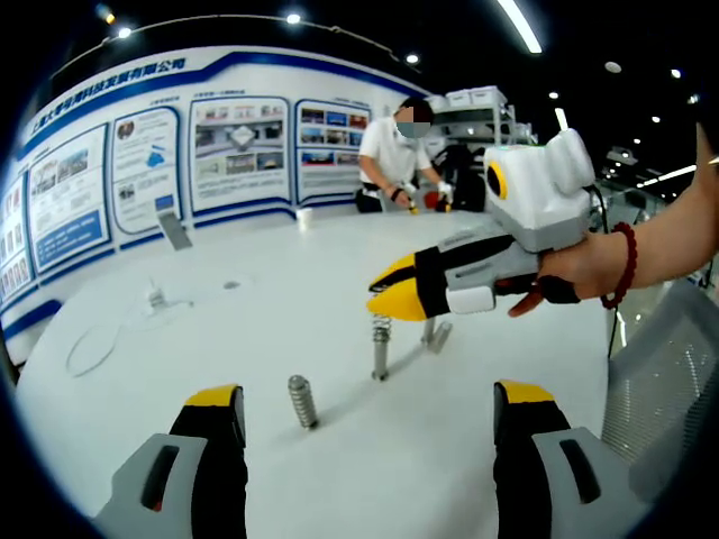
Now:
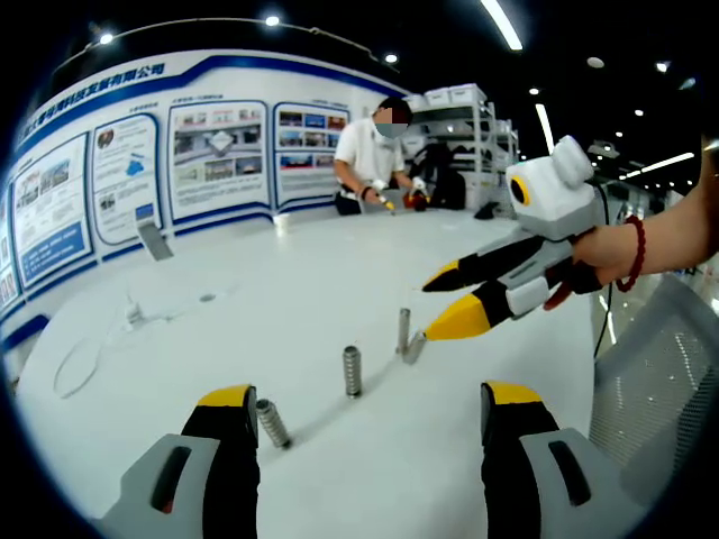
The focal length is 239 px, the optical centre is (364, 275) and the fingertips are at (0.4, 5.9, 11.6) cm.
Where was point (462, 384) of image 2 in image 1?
[481, 381]
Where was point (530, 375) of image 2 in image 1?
[544, 375]
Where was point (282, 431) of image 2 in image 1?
[311, 411]
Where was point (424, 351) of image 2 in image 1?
[447, 342]
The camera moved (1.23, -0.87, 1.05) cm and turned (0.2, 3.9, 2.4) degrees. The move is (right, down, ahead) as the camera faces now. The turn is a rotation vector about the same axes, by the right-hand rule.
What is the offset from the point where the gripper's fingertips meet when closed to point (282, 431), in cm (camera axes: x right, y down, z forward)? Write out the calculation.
Match in image 1: (311, 411)
Lens distortion: too large to triangulate
Estimated depth ≈ 14.8 cm
Right of the camera ≈ -6.4 cm
Down from the camera ≈ 12.2 cm
From the fingertips = (right, down, depth) - fingertips = (-6.4, 12.2, 14.8) - (0.4, 5.9, 11.6) = (-6.8, 6.3, 3.2) cm
Between the fingers? no
